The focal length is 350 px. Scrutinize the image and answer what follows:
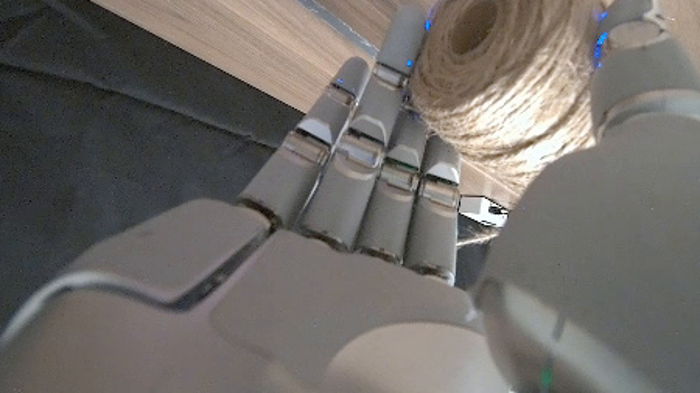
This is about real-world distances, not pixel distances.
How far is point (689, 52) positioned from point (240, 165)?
548mm

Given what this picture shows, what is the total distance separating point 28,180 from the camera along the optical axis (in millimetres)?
443

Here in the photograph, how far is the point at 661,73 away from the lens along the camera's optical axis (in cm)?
6.4

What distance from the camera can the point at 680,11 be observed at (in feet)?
0.698

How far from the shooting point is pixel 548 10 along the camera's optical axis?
0.278ft

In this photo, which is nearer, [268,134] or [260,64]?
[260,64]

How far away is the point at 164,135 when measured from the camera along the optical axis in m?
0.507

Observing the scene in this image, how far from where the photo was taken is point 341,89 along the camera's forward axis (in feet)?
0.434

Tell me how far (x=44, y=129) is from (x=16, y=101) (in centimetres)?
3.5

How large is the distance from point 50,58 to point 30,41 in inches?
0.87

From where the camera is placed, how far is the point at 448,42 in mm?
112

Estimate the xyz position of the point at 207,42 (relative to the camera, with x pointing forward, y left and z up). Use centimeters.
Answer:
(47.5, 18.2, 18.9)

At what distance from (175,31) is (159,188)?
0.191 meters

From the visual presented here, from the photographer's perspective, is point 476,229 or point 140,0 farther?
point 476,229

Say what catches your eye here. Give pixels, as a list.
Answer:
- spool [504,45]

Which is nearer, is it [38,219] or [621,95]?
[621,95]

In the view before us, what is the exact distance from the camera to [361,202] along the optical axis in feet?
0.369

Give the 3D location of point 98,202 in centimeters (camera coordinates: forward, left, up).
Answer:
(47.4, 30.2, -0.5)
